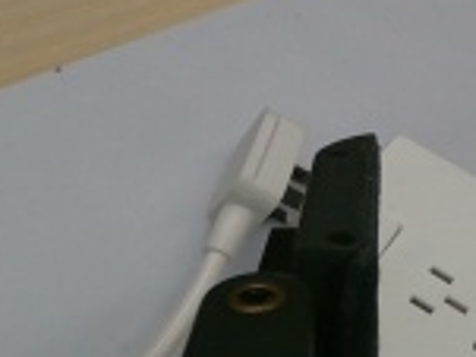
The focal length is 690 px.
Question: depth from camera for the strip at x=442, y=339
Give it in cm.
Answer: Close to 19.6 centimetres.

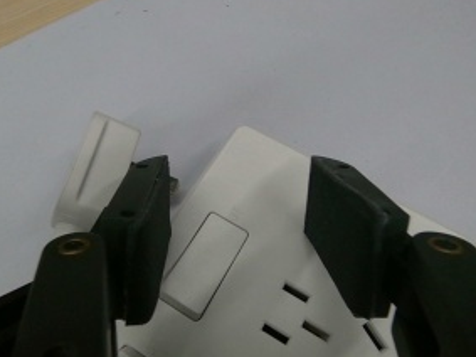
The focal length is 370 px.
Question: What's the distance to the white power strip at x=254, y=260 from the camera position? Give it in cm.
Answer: Close to 10.5 centimetres.

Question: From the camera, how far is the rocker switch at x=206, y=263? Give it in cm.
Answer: Depth: 10.4 centimetres.

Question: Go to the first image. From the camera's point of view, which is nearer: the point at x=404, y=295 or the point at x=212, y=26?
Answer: The point at x=404, y=295 is nearer the lens.

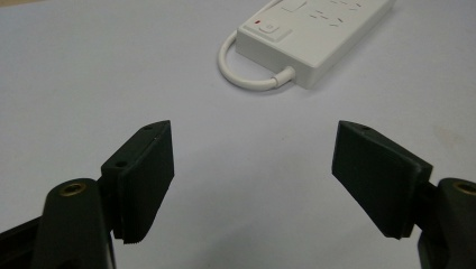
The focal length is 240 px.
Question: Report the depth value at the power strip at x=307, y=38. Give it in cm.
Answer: Roughly 22.1 centimetres from the viewpoint.

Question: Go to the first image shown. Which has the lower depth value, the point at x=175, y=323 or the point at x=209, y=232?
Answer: The point at x=175, y=323 is in front.

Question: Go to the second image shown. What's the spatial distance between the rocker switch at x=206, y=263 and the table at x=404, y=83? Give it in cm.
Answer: About 12.6 centimetres apart.

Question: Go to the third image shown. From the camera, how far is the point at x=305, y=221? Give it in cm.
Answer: It's about 14.9 centimetres away.

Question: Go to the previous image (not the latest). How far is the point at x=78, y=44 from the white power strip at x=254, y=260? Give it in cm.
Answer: ~13.4 centimetres

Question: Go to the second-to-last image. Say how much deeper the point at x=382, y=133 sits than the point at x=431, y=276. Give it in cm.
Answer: Roughly 9.3 centimetres.

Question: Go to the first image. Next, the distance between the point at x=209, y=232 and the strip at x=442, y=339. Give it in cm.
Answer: approx 9.4 centimetres

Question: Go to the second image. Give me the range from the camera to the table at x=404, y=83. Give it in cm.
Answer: The table at x=404, y=83 sits about 17.0 centimetres away.

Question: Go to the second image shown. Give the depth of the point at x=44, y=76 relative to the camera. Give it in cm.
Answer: 16.0 centimetres or so.

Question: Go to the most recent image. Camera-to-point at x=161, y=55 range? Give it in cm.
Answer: It's about 24.2 centimetres away.

